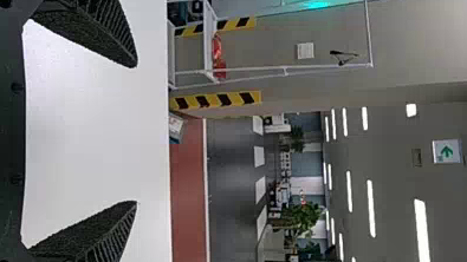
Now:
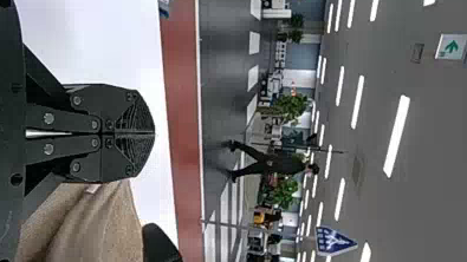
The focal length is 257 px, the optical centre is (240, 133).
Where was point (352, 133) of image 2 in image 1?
[374, 242]
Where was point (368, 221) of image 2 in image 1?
out of view
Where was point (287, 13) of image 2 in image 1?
[287, 127]
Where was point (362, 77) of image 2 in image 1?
[369, 181]
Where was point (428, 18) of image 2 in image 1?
[416, 127]
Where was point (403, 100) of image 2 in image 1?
[418, 205]
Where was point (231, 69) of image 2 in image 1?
[238, 182]
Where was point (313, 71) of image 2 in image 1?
[320, 177]
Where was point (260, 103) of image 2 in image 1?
[270, 214]
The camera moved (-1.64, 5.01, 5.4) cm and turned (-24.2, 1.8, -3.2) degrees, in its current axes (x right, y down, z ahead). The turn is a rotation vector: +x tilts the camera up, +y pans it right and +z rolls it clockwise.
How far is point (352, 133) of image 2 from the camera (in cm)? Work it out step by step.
Match in image 1: (374, 242)
Lens distortion: small
With the camera's turn undone = (374, 242) rotated by (24.2, -1.8, 3.2) degrees = (350, 133)
Disparity in x = 350 - 352 = -2 px, too small to triangulate
Depth by eye ≈ 625.0 cm
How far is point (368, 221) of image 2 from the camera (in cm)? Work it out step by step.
Match in image 1: out of view, so can't triangulate
Depth by eye ≈ 465.3 cm
